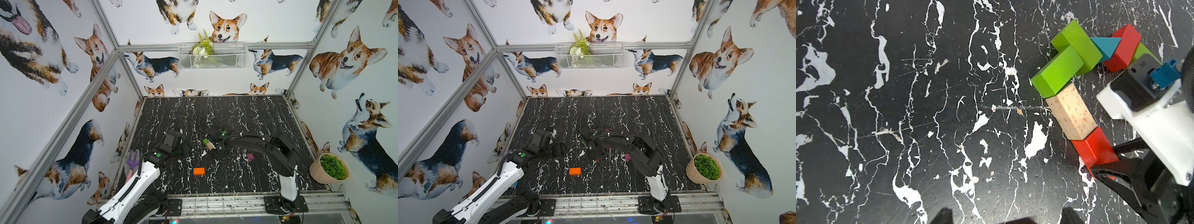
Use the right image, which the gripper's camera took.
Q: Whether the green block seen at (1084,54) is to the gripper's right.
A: yes
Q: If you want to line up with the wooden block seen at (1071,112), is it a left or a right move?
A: right
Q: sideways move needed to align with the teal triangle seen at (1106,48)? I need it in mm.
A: right: 130 mm
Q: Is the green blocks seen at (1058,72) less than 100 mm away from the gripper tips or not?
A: no
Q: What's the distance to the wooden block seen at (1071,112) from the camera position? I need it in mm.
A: around 235 mm
